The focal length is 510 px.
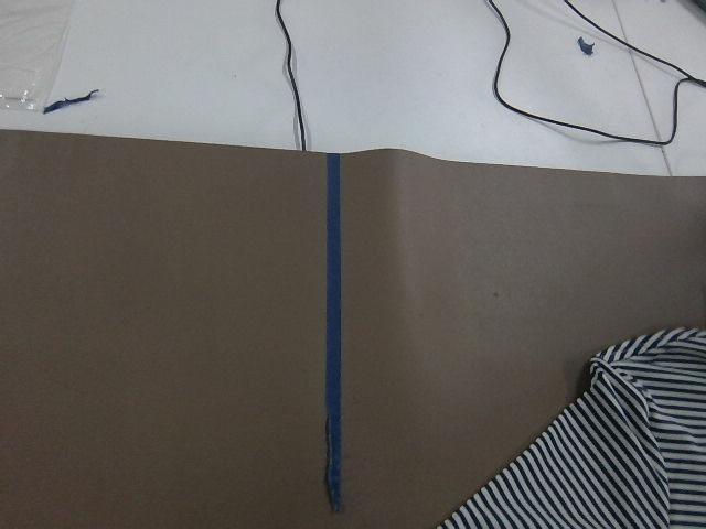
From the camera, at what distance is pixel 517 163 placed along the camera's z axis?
564 mm

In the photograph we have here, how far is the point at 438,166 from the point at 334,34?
28.1cm

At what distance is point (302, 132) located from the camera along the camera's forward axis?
53.2 cm

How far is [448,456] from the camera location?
327 millimetres

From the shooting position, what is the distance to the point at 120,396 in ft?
1.023

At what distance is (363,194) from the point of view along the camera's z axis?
0.397m

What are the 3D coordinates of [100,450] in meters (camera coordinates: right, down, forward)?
(-0.147, 0.107, 0.298)

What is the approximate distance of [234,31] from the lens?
0.581 metres

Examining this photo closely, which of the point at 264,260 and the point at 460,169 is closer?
the point at 264,260

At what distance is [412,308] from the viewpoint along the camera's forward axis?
0.365 meters

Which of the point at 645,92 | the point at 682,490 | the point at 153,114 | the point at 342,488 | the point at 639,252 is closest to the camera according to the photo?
the point at 342,488

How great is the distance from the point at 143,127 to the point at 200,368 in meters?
0.296

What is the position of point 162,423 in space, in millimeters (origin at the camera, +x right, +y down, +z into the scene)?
(-115, 94, 309)

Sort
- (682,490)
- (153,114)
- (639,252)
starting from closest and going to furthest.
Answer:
(682,490) < (639,252) < (153,114)

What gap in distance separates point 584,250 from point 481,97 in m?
0.267

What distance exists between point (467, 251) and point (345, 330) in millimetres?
114

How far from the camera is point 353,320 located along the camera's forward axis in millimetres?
355

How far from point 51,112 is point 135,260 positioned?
256 mm

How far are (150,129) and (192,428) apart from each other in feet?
1.064

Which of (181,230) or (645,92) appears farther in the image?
(645,92)

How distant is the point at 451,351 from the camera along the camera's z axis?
0.356m

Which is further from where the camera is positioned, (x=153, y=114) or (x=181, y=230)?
(x=153, y=114)

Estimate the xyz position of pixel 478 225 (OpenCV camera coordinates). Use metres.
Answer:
(0.098, -0.033, 0.402)
